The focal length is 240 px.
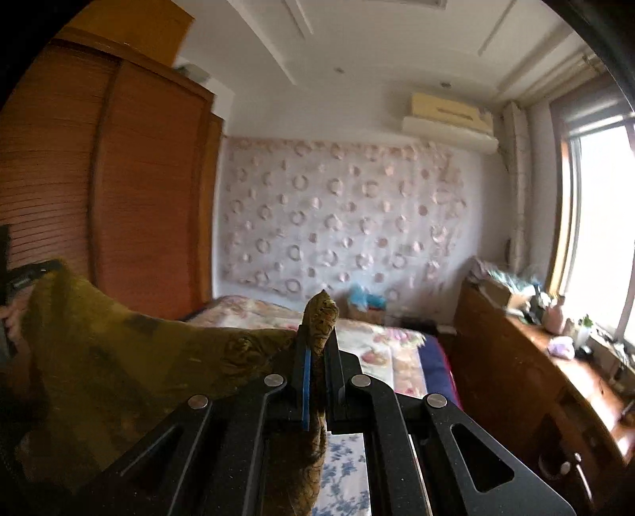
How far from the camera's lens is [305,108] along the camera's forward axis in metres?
1.908

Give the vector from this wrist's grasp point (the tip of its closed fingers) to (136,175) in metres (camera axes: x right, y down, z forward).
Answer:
(-0.800, -0.455, 0.680)

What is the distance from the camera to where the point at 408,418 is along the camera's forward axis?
0.202 feet

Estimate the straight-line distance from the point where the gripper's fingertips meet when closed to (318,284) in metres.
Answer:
2.112

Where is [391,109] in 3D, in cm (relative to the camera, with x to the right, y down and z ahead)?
(62.8, -141.5, 177.3)

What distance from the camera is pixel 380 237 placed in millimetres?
2054

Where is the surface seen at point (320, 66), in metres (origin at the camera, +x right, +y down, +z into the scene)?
(0.010, -1.788, 1.623)

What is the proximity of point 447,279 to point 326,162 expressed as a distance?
1.468 m

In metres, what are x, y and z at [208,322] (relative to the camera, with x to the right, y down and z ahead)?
(-0.601, 0.276, 1.232)

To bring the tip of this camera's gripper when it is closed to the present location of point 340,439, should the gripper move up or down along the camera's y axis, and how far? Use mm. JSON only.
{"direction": "down", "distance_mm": 286}

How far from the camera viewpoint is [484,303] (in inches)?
60.20

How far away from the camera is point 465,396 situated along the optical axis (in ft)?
4.605

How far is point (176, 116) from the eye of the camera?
91.6 centimetres

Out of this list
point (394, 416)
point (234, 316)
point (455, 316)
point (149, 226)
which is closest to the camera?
point (394, 416)

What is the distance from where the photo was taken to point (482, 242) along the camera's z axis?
1869mm

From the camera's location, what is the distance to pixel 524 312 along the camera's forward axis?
1206 mm

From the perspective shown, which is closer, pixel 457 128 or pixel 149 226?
pixel 149 226

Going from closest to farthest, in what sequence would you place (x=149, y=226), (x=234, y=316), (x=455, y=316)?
(x=149, y=226)
(x=234, y=316)
(x=455, y=316)

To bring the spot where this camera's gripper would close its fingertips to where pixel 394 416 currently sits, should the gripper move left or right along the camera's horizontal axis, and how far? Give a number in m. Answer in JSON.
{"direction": "right", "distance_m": 0.020}

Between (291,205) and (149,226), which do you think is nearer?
(149,226)

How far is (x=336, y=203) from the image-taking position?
6.752ft

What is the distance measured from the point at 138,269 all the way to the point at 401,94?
236.5 centimetres

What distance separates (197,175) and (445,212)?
190.3 cm

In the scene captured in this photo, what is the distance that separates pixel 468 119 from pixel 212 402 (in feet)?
7.739

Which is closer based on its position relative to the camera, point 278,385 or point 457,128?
point 278,385

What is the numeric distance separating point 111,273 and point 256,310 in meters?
0.911

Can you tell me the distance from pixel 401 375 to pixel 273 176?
1.880 metres
